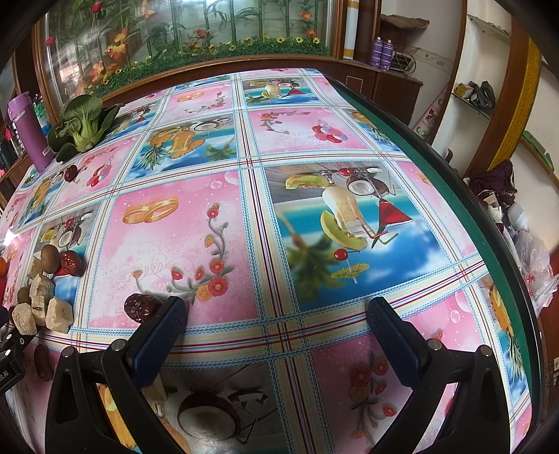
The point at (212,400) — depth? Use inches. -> 3.2 inches.
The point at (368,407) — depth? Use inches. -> 3.0 inches.
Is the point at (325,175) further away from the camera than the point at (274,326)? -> Yes.
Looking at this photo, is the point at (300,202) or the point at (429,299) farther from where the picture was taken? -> The point at (300,202).
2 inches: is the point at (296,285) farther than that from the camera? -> Yes.
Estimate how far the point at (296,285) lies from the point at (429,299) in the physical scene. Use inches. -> 3.6 inches.
